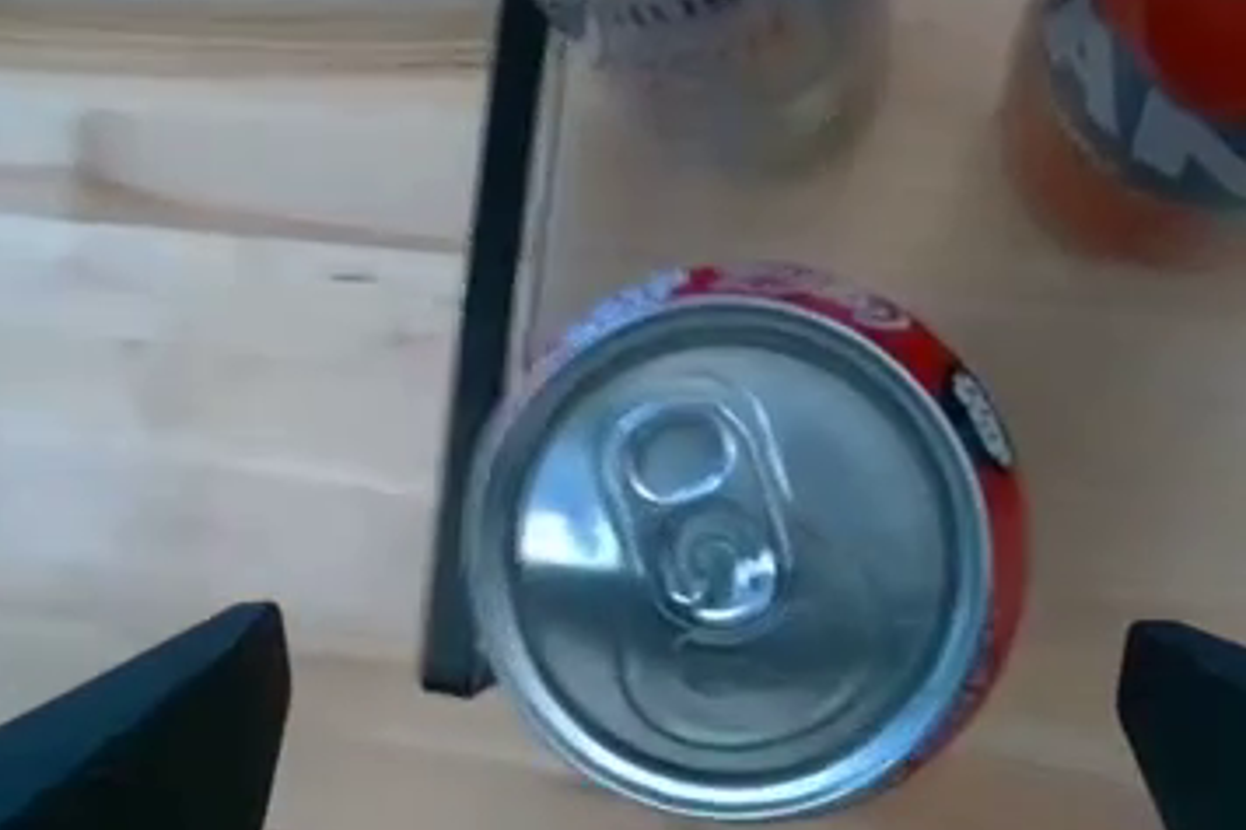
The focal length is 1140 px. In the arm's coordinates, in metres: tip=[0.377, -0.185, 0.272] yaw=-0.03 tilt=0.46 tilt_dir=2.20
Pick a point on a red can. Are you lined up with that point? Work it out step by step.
Red can: pixel (747, 579)
Spot straight below the gripper: (748, 649)
Offset right in the picture: about 0.000 m
Offset up in the picture: about 0.007 m
Picture right, in the arm's axes = (cos(yaw), sin(yaw)) = (cos(-0.03), sin(-0.03)) = (1.000, -0.030)
Picture up, in the arm's axes = (-sin(yaw), cos(yaw)) = (0.030, 1.000)
Move = offset right * picture right + offset up * picture up = 0.000 * (1.000, -0.030) + 0.007 * (0.030, 1.000) = (0.000, 0.007) m
Goal = tip + move = (0.377, -0.185) + (0.000, 0.007) = (0.377, -0.178) m
Distance to move = sqrt(0.000^2 + 0.007^2) = 0.007 m
Lined up (within 0.02 m)? 0.007 < 0.02, so yes
